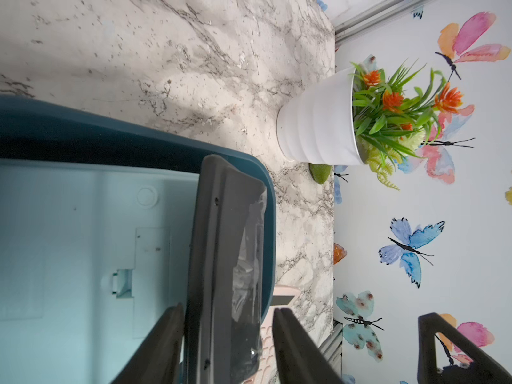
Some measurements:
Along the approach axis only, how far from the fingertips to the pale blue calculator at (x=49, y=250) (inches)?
1.0 inches
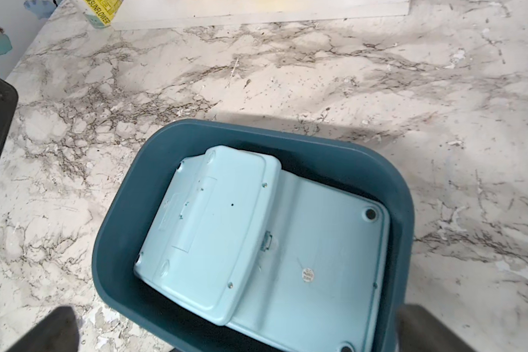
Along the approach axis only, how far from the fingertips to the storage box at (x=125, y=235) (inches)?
7.3 inches
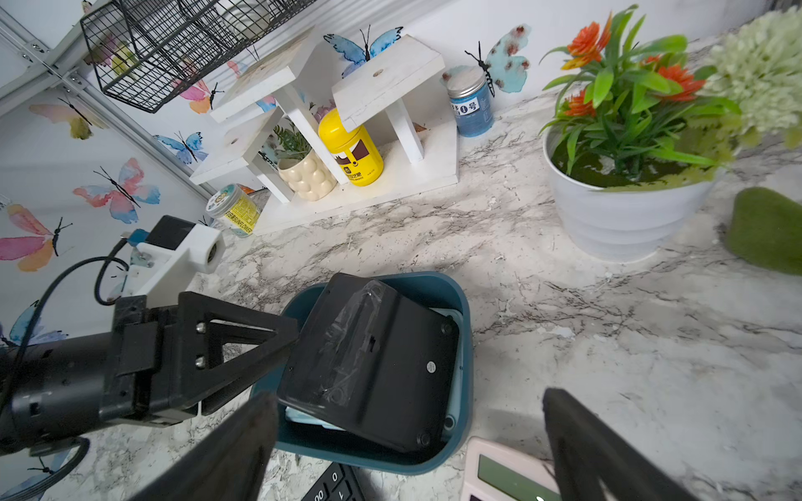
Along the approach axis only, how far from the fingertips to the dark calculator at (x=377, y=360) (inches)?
4.3 inches
